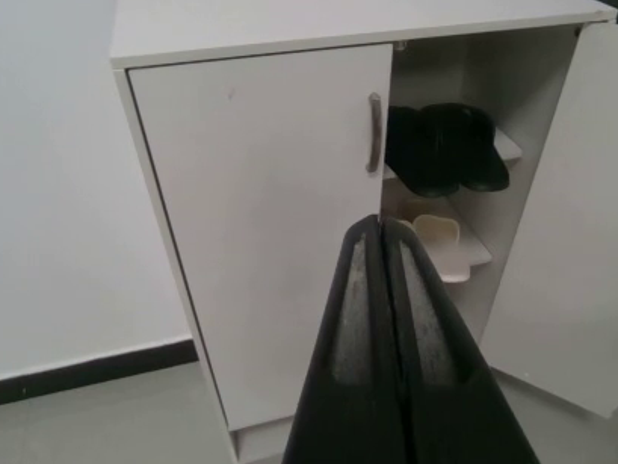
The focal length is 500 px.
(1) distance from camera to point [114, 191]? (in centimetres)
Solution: 80.0 centimetres
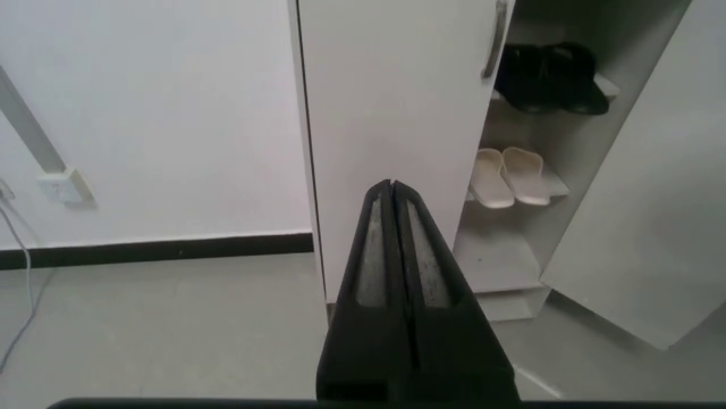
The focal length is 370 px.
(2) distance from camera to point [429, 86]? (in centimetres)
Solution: 46.9 centimetres
